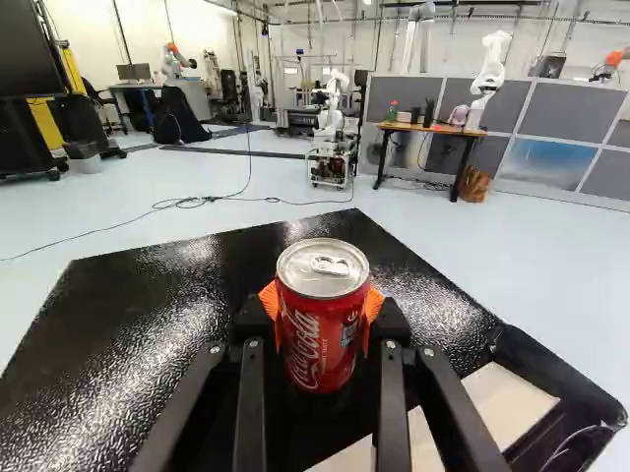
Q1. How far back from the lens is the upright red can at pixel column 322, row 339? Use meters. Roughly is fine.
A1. 0.15 meters.

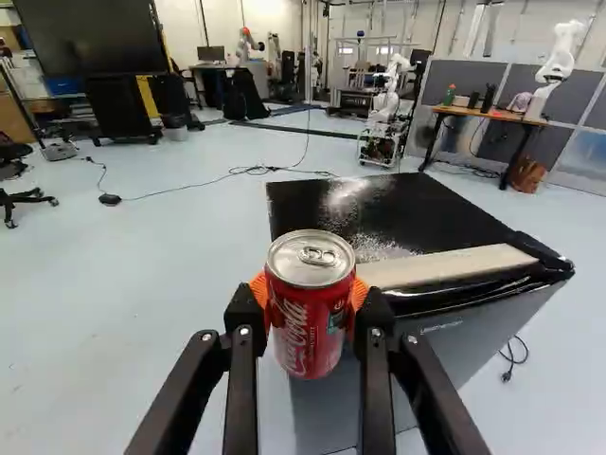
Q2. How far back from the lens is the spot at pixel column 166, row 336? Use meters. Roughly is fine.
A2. 1.08 meters.

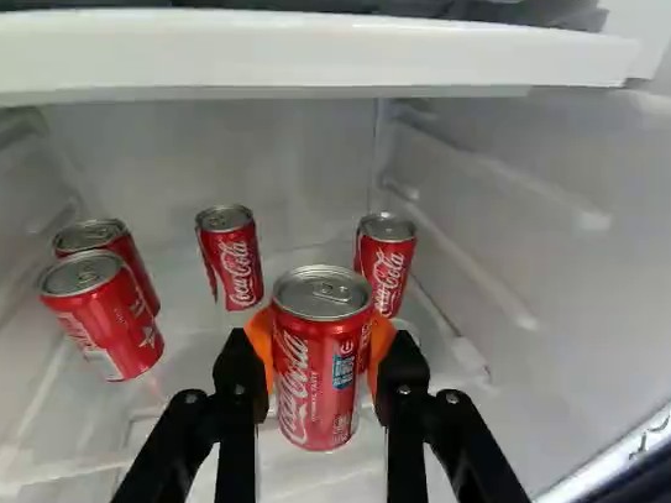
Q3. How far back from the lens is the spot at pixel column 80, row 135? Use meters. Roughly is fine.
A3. 0.33 meters.

